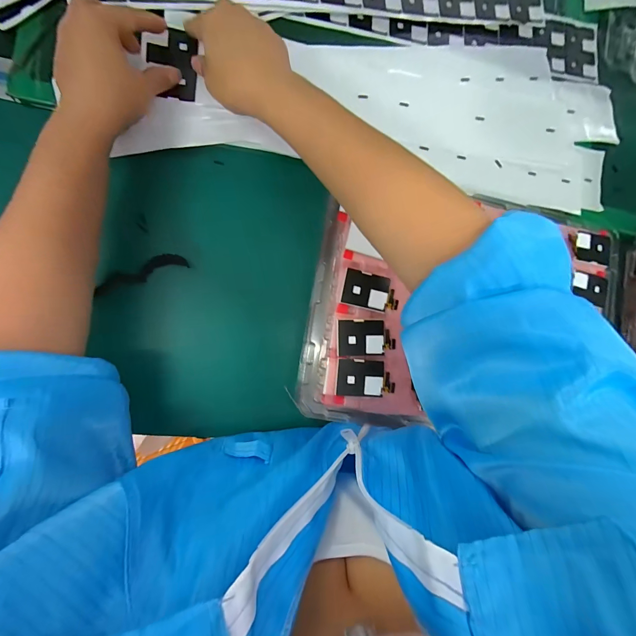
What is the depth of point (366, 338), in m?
0.302
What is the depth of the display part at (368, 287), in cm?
30.5
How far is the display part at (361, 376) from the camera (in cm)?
30.2
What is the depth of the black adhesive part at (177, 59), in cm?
29.9
